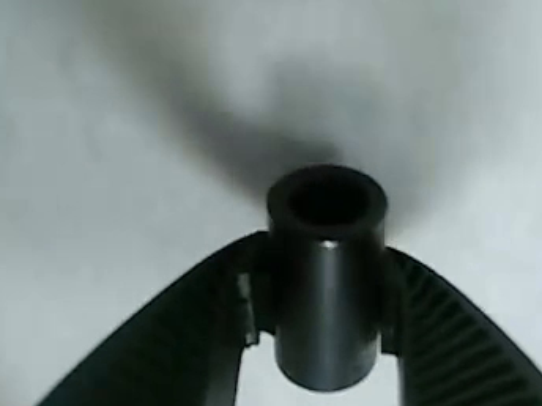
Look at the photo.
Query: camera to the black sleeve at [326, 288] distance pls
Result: 5 inches.
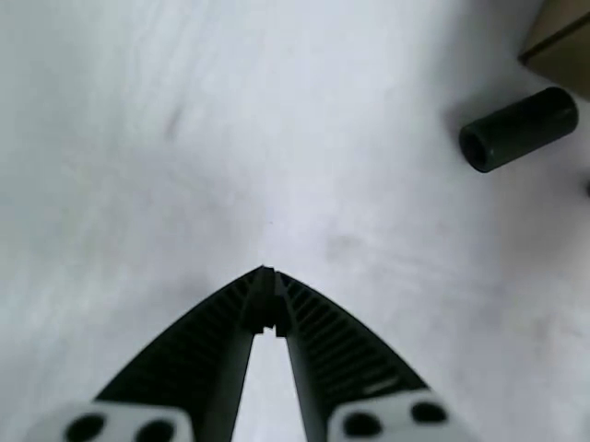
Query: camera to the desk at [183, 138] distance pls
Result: 6 inches.
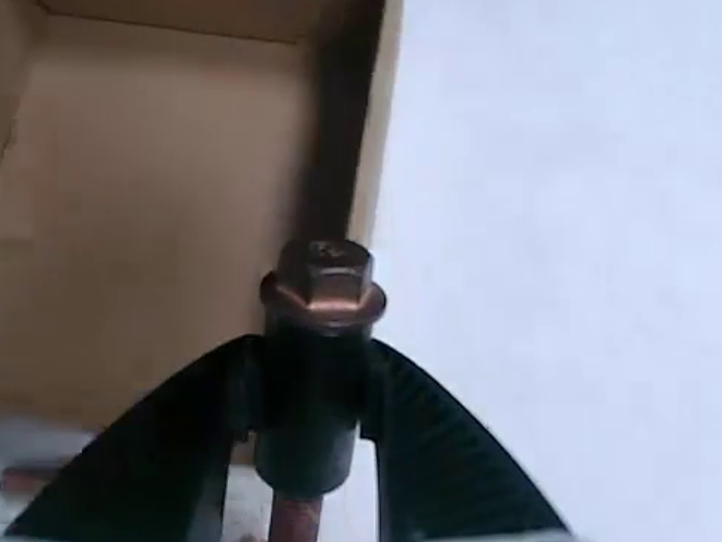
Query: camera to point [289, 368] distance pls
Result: 5 inches.
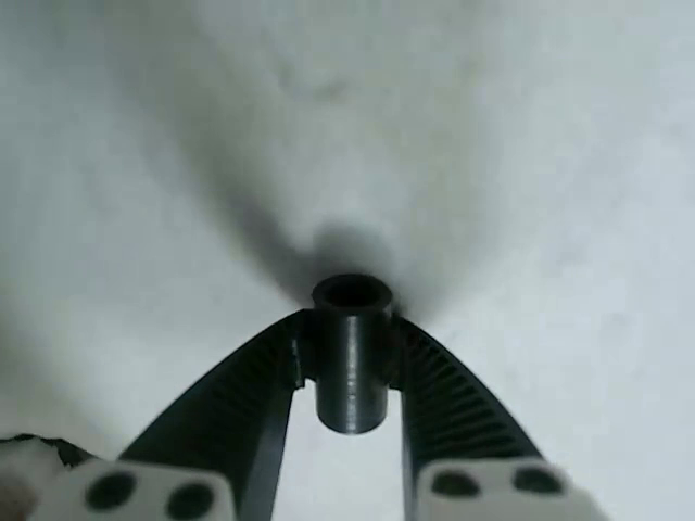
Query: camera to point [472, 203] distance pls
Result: 4 inches.
